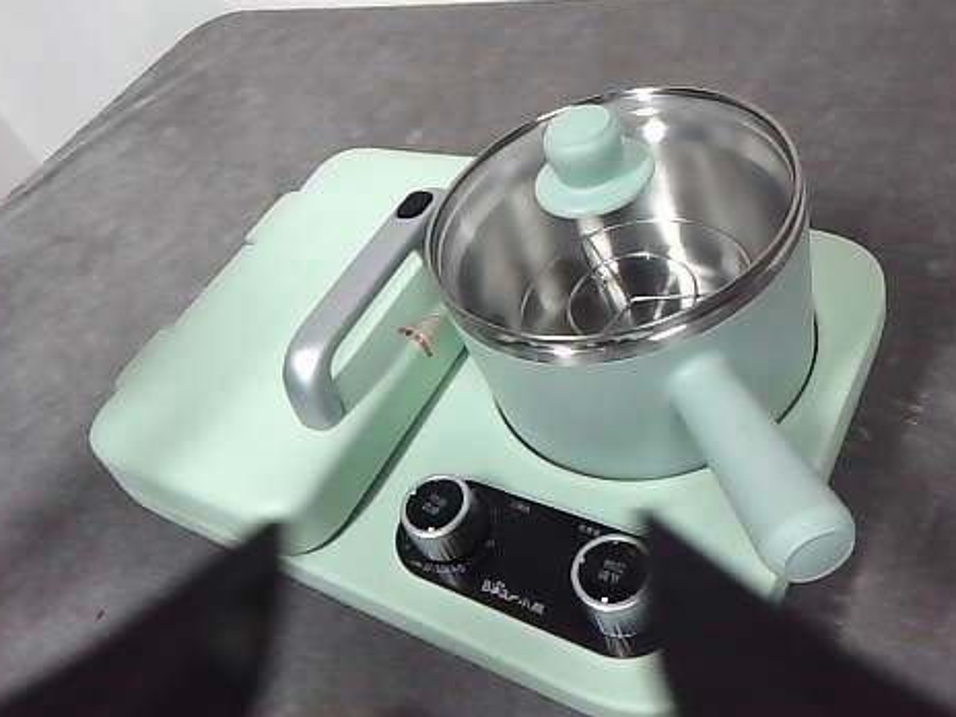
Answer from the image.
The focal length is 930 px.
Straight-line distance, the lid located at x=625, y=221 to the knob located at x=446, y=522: 5.9 in.
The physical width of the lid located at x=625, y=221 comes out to 3.9 in.
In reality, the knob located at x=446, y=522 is 1.3 in wide.
